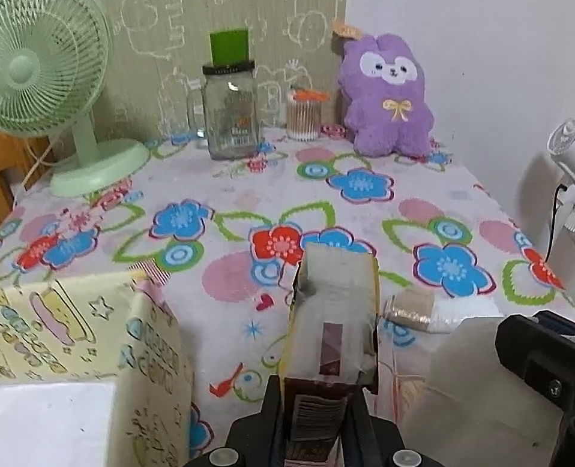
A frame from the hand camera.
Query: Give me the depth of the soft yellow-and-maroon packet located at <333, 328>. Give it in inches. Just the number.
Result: 3.6
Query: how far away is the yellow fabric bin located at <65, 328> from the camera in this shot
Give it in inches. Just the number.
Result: 7.3
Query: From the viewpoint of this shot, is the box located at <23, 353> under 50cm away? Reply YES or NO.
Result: YES
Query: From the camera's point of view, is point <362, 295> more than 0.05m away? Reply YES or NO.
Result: YES
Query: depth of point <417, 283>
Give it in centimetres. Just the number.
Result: 30.7
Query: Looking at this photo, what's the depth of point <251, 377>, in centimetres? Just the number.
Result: 23.7
